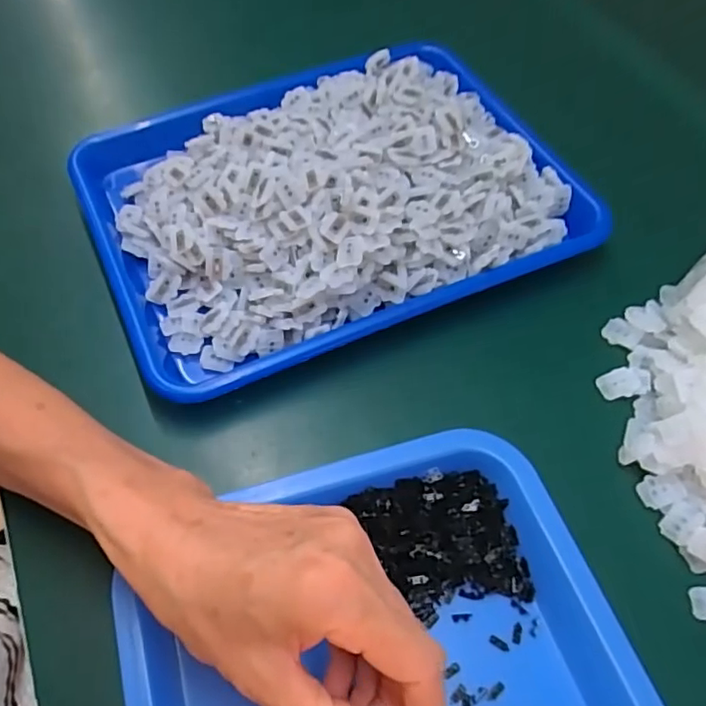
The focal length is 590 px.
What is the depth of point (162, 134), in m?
0.398
